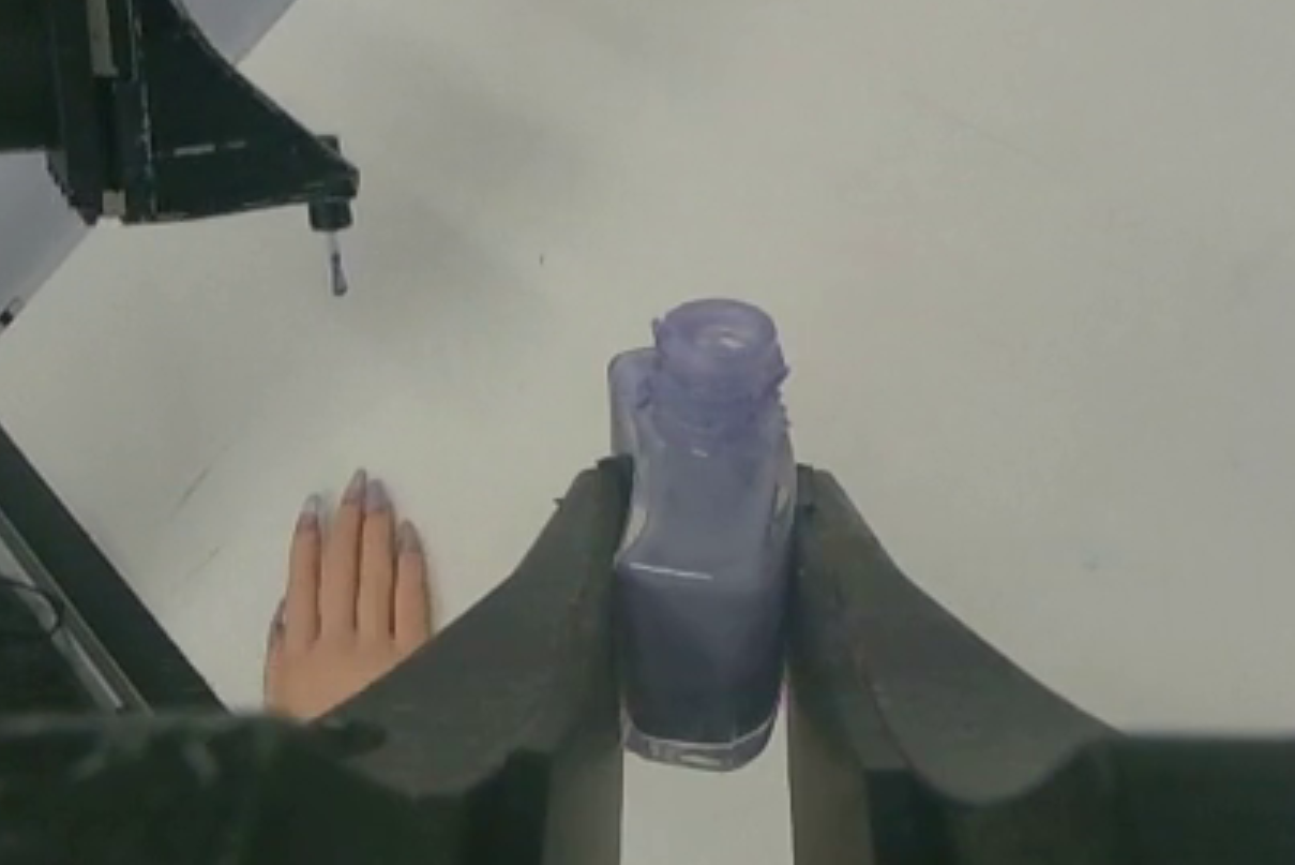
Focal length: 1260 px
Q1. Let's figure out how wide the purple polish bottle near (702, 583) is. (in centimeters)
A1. 1.7 cm

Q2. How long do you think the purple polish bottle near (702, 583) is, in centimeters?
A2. 4.7 cm

